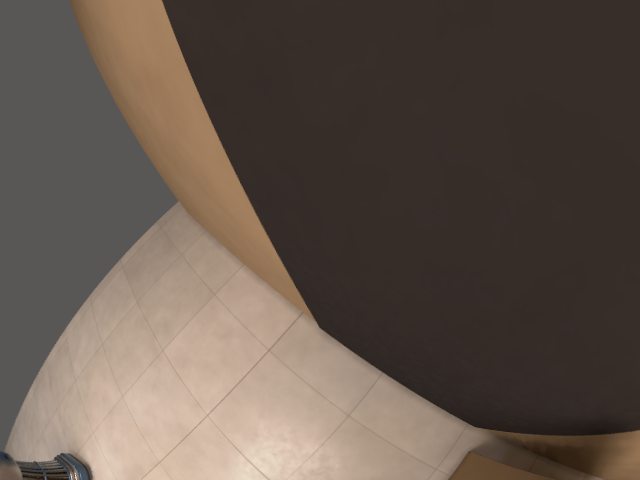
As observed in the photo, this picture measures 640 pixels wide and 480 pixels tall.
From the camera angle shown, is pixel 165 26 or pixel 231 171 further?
pixel 231 171

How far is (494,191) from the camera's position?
0.16m

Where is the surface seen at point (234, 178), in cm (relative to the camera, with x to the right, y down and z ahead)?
(-21.4, -15.4, 58.4)

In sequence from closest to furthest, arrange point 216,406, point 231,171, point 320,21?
point 320,21
point 231,171
point 216,406

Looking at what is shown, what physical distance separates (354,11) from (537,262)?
256mm

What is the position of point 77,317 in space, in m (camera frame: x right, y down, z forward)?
(-2.674, 0.854, 1.707)

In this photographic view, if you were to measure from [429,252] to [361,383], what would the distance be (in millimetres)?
1184

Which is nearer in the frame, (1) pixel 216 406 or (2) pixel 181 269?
(1) pixel 216 406

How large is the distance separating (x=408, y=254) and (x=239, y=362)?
1.41 metres

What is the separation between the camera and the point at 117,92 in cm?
94.9

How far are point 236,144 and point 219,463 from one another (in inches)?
64.23

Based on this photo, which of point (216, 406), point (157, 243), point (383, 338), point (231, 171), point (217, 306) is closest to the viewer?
point (231, 171)

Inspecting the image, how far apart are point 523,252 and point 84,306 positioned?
3.28 meters

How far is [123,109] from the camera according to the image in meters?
1.15

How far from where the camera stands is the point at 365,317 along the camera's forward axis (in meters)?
0.63

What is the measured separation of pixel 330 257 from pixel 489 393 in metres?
0.54

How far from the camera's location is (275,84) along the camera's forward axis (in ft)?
0.77

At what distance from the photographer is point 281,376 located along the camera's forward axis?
49.66 inches

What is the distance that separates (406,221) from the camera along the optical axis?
0.863 feet

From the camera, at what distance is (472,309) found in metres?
0.28

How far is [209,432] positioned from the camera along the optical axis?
1073mm

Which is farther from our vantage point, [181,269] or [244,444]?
[181,269]

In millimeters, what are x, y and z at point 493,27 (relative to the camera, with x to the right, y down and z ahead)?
(98, -120, 78)
